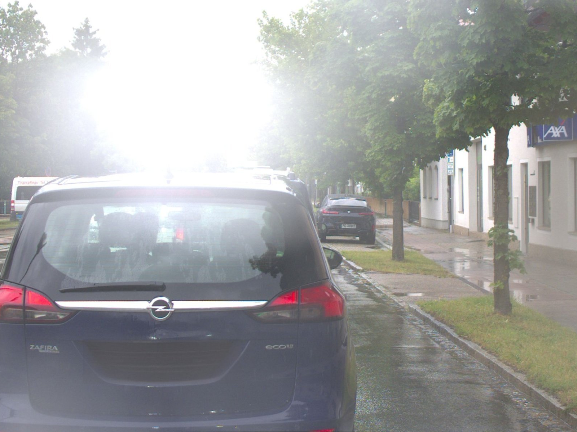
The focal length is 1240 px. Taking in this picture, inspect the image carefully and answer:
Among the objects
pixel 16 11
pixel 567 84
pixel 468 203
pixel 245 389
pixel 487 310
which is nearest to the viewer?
pixel 245 389

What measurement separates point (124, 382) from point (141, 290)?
0.40 m

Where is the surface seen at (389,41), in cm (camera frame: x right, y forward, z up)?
(211, 2590, 364)

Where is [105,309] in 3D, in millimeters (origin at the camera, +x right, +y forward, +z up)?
(-787, 5315, -399)

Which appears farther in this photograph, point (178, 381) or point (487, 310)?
point (487, 310)

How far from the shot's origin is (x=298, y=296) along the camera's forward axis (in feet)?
17.4

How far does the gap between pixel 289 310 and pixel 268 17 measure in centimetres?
5168

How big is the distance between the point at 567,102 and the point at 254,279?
9.43 metres

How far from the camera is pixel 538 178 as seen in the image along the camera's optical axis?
32.2 m

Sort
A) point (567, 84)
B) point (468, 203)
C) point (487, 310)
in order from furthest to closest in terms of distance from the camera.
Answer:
point (468, 203)
point (487, 310)
point (567, 84)

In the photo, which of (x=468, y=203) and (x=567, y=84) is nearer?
(x=567, y=84)

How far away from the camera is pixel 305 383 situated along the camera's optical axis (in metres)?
5.30

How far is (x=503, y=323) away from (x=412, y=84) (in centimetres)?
1204

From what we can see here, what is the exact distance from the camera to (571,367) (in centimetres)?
1057

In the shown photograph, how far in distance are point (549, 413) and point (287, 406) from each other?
4046 millimetres

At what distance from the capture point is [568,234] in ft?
91.4

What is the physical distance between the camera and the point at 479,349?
39.0 ft

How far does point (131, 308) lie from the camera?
208 inches

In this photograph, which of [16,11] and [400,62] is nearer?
[400,62]

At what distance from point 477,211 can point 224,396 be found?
39211 mm

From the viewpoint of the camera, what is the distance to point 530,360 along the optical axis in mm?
10768

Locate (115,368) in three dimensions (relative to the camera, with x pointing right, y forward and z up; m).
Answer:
(-0.74, 5.26, -0.65)

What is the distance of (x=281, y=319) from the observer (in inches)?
212
